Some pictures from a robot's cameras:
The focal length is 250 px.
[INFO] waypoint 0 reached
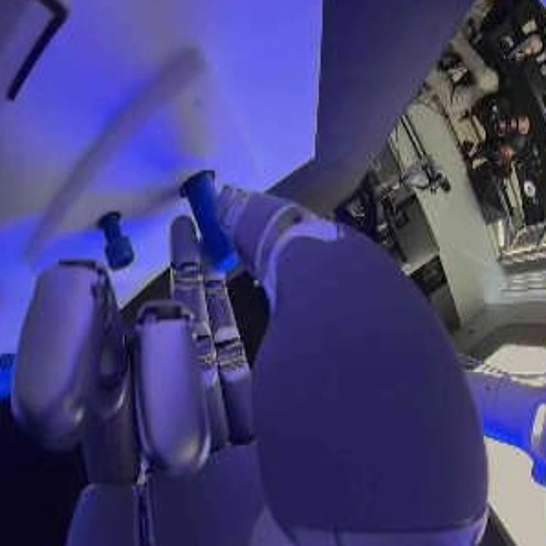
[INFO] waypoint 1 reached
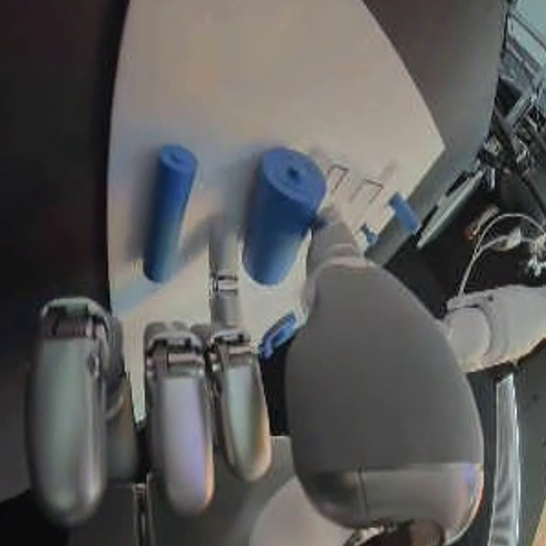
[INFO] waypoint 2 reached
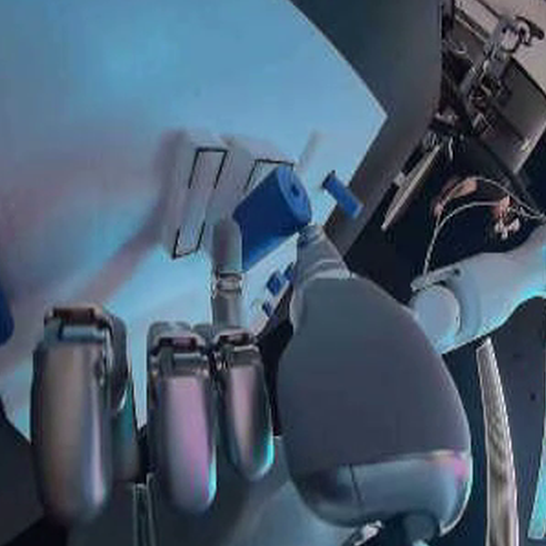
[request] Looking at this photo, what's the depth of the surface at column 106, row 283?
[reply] About 11.5 centimetres.
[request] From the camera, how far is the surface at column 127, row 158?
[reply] I'd say 8.8 centimetres.
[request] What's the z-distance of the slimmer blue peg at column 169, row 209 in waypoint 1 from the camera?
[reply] Roughly 8.2 centimetres from the viewpoint.
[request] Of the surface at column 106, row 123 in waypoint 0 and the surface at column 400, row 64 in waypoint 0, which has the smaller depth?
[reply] The surface at column 106, row 123 in waypoint 0 is closer.
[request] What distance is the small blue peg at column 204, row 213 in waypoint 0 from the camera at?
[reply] 12.5 centimetres or so.
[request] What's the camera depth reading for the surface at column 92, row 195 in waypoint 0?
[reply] It's 8.3 centimetres away.
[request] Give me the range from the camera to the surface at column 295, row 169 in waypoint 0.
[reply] 22.8 centimetres.
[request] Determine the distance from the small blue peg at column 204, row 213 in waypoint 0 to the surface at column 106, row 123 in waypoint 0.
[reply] About 6.4 centimetres apart.
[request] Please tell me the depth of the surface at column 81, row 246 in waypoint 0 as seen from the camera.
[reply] Its depth is about 10.2 centimetres.
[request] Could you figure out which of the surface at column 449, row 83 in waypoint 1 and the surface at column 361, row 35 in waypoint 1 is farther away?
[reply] The surface at column 449, row 83 in waypoint 1 is further.
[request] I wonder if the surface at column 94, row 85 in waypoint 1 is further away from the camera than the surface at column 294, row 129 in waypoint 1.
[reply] nope
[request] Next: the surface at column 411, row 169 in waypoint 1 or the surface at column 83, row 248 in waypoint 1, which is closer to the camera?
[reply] The surface at column 83, row 248 in waypoint 1, it seems.
